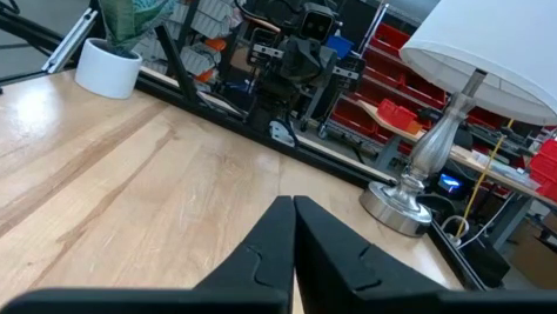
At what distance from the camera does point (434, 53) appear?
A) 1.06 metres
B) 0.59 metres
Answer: B
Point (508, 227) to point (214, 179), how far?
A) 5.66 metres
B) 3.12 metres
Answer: B
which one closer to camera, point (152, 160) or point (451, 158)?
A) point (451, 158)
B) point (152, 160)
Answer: B
